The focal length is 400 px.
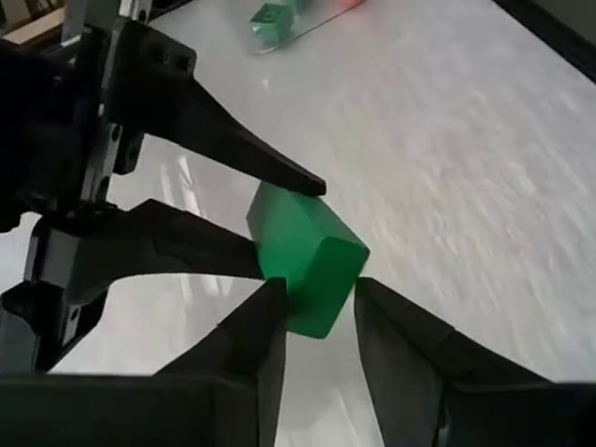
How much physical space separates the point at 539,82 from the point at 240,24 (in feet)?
1.017

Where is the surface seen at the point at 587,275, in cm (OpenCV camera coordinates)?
(16.2, 2.9, 23.4)

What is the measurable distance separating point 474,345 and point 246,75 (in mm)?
387

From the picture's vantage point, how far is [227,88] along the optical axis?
0.401m

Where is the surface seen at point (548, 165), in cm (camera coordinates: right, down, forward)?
(16.4, -3.8, 27.5)

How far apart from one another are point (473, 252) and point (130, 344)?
242 millimetres

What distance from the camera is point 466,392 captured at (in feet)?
0.170

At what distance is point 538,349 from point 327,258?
179 millimetres

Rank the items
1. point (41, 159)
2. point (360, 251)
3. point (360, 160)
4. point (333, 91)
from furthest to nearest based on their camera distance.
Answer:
1. point (333, 91)
2. point (360, 160)
3. point (41, 159)
4. point (360, 251)

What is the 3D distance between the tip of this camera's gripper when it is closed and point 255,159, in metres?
0.050

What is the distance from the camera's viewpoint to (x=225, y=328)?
0.074 metres

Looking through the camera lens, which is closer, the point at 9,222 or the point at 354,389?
the point at 9,222

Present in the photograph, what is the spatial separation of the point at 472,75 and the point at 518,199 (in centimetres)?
12.2

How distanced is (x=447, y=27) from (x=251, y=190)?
22.9cm

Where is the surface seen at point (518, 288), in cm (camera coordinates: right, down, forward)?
(12.7, 3.8, 23.9)

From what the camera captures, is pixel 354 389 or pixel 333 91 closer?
pixel 354 389

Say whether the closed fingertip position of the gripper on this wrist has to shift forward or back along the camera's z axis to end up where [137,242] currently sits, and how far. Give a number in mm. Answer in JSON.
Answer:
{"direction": "forward", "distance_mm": 25}

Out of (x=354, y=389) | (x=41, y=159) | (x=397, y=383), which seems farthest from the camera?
(x=354, y=389)

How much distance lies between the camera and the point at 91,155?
13.4 centimetres

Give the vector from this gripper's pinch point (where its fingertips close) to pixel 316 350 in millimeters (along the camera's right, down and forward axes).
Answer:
(8, 59, 140)

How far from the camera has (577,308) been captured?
0.226m

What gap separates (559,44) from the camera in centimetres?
32.3

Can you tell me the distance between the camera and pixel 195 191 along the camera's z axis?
343 mm

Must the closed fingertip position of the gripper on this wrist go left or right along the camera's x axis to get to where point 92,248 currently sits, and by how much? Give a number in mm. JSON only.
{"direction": "left", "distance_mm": 72}

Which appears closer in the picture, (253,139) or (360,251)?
(360,251)

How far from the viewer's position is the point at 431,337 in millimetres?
72

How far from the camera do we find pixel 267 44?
16.31 inches
